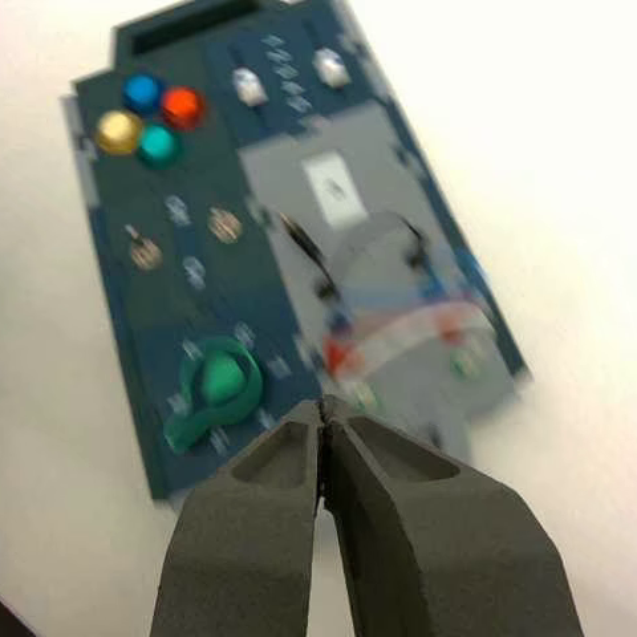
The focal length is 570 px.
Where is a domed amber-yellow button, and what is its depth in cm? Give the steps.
Pixel: (118, 130)
Edges: (96, 132), (140, 132)
Size in pixels = 140 - 96 = 44 px
Real size: about 3.1 cm
Depth = focal length * real size / size in pixels = 570 * 3.1 / 44 = 40.2 cm
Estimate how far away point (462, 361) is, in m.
0.313
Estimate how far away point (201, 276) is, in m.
0.352
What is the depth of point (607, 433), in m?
0.371
